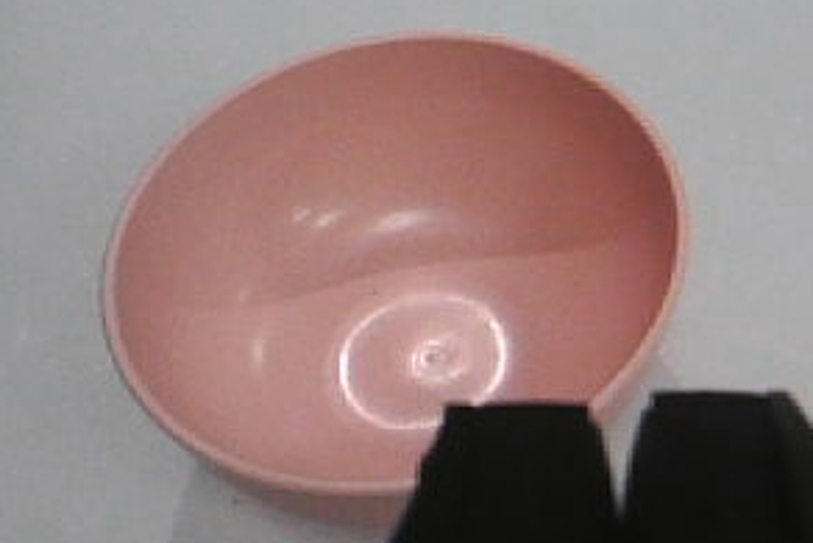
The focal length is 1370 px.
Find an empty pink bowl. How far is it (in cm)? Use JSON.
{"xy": [405, 260], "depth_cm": 36.9}
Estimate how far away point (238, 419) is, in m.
0.326
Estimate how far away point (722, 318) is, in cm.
37.1
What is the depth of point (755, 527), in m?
0.093
